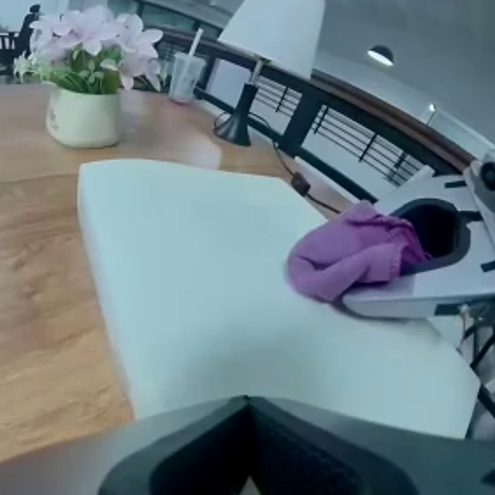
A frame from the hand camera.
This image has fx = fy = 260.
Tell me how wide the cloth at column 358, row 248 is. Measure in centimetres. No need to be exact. 5 centimetres
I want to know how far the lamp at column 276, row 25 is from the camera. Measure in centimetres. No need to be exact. 41 centimetres
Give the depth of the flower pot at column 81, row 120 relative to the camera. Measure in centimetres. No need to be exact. 30 centimetres
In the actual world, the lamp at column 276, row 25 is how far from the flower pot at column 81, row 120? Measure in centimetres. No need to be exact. 40 centimetres
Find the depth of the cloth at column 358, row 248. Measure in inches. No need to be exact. 6 inches
